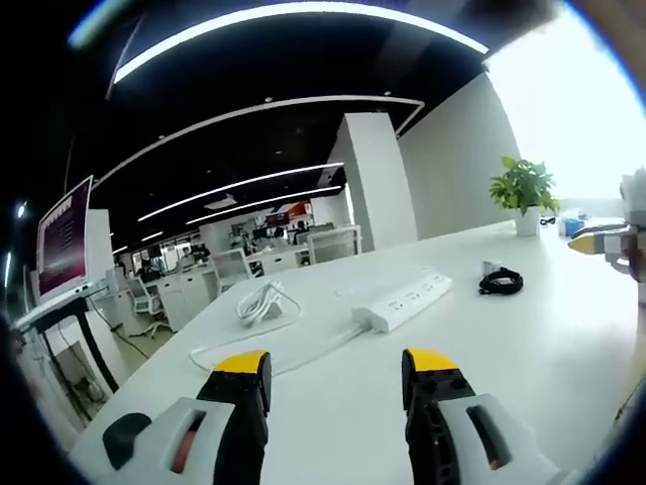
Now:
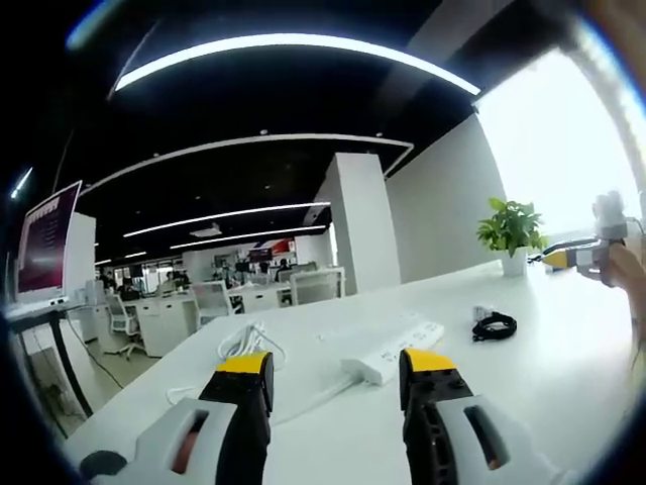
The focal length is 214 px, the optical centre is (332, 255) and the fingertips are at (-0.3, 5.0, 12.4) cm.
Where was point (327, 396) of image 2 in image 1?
[337, 344]
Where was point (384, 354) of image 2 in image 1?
[391, 303]
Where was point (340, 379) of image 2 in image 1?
[350, 327]
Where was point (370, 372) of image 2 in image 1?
[378, 320]
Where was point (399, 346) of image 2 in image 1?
[406, 295]
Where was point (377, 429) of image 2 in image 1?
[381, 378]
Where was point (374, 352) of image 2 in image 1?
[383, 301]
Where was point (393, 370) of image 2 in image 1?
[399, 318]
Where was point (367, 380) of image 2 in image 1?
[375, 328]
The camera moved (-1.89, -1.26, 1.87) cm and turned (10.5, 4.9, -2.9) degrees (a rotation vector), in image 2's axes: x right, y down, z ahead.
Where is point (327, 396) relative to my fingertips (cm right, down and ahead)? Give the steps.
Same point in image 1: (337, 344)
Lens distortion: noticeable, but triangulation still works here
With the camera's turn undone = (337, 344) rotated by (-10.5, -4.9, 2.9) degrees = (312, 394)
Disparity in x = 312 − 327 = -15 px
Pixels from centre = 312 − 332 = -20 px
Depth = (focal length × move right − pixels from centre × move ahead) ÷ disparity = (214 × (-1.89) − (-20) × 1.87) ÷ (-15) = (-404.46 − (-37.4)) ÷ (-15) = -367.06 ÷ (-15) = 24.5 cm
Right of the camera ≈ -0.7 cm
Down from the camera ≈ 19.2 cm
From the fingertips = (right, down, depth) − fingertips = (-0.7, 19.2, 24.5) − (-0.3, 5.0, 12.4) = (-0.4, 14.2, 12.1) cm
Would closing now pinch that exact spot? no
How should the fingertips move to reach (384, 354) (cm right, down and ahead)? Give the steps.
Same point in image 1: (391, 303)
Lens distortion: too large to triangulate
Depth by eye ≈ 30.4 cm
Right of the camera ≈ 8.1 cm
Down from the camera ≈ 15.5 cm
From the fingertips = (right, down, depth) − fingertips = (8.1, 15.5, 30.4) − (-0.3, 5.0, 12.4) = (8.4, 10.5, 18.0) cm
Would closing now pinch that exact spot? no
